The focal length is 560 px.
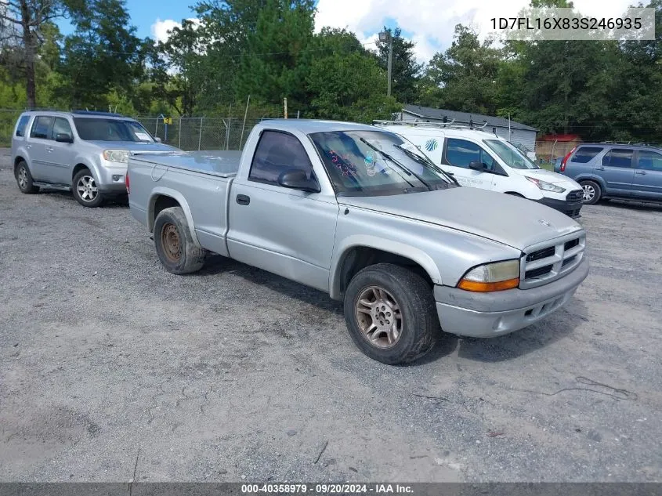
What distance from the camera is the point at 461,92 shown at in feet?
182

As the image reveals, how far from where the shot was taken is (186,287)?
6.10m

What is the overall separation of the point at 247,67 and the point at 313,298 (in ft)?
103

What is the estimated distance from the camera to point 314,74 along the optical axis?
90.4 feet

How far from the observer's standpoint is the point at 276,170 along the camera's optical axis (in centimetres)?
518

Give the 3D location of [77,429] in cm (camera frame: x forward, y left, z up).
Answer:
(340, 155, -110)

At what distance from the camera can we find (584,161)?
15.2 metres

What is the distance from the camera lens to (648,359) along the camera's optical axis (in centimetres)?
453

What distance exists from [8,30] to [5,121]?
506 cm

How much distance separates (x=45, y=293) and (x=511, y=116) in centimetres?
5260

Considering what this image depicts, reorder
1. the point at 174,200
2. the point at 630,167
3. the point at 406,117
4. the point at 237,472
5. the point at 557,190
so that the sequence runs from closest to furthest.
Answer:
1. the point at 237,472
2. the point at 174,200
3. the point at 557,190
4. the point at 630,167
5. the point at 406,117

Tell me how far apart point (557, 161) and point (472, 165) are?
9.14m

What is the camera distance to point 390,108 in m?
25.3

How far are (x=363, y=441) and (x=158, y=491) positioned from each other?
3.86ft

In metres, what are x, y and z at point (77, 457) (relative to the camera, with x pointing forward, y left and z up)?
(3.14, 1.43, -1.18)

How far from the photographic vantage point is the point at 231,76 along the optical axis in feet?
157

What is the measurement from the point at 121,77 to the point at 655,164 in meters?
38.4

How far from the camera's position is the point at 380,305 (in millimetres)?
4242

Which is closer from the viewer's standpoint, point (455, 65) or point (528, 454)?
point (528, 454)

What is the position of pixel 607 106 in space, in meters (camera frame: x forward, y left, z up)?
(45.66, -22.67, 11.62)

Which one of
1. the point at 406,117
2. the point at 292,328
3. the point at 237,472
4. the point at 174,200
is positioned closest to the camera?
the point at 237,472

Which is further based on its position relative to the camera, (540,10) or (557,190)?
(540,10)

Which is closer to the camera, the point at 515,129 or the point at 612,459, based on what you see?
the point at 612,459
